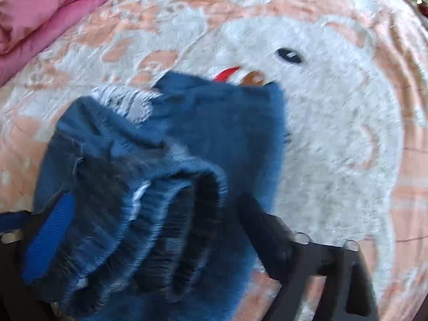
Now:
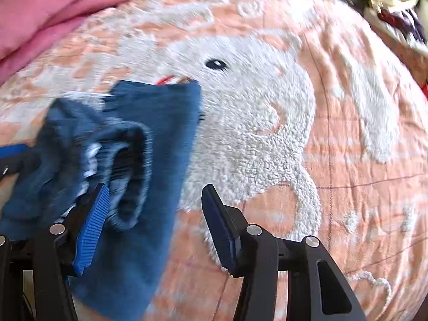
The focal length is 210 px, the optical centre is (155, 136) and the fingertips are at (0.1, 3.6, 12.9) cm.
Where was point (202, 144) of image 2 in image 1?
[287, 180]
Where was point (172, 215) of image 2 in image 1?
[246, 280]
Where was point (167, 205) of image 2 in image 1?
[242, 269]
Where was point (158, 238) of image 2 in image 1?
[225, 307]
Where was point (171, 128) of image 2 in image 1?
[250, 156]
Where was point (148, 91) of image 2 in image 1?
[214, 93]
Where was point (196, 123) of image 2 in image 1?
[282, 150]
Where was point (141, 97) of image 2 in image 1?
[204, 102]
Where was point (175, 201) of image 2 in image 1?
[251, 262]
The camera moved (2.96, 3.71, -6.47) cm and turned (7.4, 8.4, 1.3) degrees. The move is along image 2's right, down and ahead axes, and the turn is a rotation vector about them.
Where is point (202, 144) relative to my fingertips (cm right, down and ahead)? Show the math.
Match in image 1: (287, 180)
Lens distortion: too large to triangulate
Estimated depth ≈ 19.3 cm
Right of the camera ≈ 4.5 cm
Down from the camera ≈ 0.8 cm
From the fingertips = (right, down, depth) − fingertips = (4.5, 0.8, 19.3) − (0.1, 3.6, 12.9) = (4.4, -2.8, 6.4) cm
Between the fingers? no
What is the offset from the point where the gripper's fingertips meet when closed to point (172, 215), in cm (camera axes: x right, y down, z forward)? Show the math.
Match in image 1: (246, 280)
Lens distortion: too large to triangulate
Estimated depth ≈ 15.2 cm
Right of the camera ≈ 1.3 cm
Down from the camera ≈ 6.1 cm
From the fingertips = (right, down, depth) − fingertips = (1.3, 6.1, 15.2) − (0.1, 3.6, 12.9) = (1.2, 2.5, 2.3) cm
Between the fingers? no
